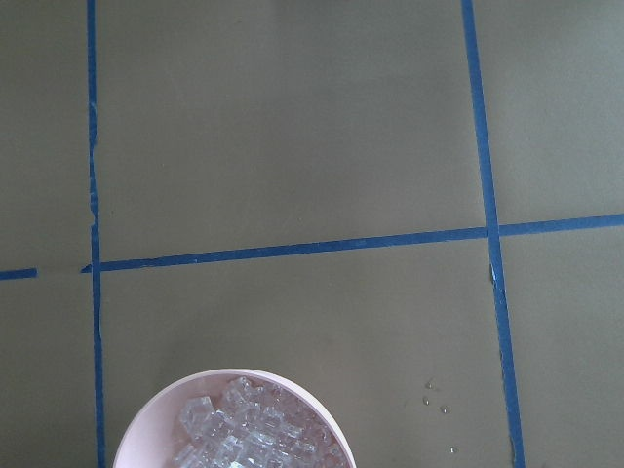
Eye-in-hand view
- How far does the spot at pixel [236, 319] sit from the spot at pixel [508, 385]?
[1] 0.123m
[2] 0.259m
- 2
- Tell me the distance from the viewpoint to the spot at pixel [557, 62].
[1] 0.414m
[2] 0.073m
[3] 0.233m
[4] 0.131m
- 1
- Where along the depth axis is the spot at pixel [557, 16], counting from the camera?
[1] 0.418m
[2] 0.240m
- 1
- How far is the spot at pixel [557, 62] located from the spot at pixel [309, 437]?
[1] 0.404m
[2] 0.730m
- 1
